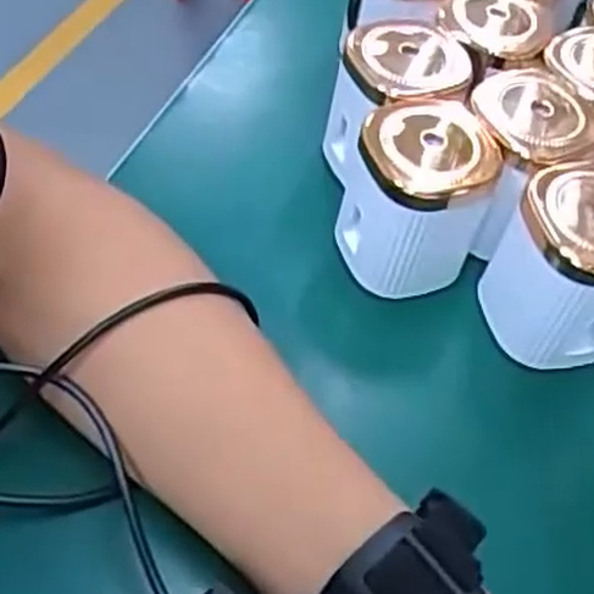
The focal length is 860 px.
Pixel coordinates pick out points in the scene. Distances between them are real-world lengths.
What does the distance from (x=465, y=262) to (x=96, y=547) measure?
0.657 ft

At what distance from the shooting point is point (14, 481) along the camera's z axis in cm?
32.1

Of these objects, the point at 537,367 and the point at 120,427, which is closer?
the point at 120,427

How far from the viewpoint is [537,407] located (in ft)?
1.324

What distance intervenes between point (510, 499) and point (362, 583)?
0.533 ft

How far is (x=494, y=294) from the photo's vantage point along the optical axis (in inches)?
15.39

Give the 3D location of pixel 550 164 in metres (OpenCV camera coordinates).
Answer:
(0.106, -0.057, 0.357)

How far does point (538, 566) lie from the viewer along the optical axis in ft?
1.319

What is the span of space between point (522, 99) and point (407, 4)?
0.288ft

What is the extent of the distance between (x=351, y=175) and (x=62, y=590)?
214 mm

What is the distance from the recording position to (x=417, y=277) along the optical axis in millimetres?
387

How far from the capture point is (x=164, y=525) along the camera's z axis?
31.2 cm

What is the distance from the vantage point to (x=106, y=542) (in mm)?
323

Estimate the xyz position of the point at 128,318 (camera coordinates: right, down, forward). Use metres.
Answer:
(-0.058, 0.006, 0.297)

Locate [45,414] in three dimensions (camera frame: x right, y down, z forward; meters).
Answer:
(-0.094, 0.042, 0.328)

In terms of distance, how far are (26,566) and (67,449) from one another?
40 mm

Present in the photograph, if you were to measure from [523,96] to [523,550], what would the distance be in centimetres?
19.9

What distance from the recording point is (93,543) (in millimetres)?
323

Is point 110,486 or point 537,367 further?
point 537,367

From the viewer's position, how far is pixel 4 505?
31.5 cm
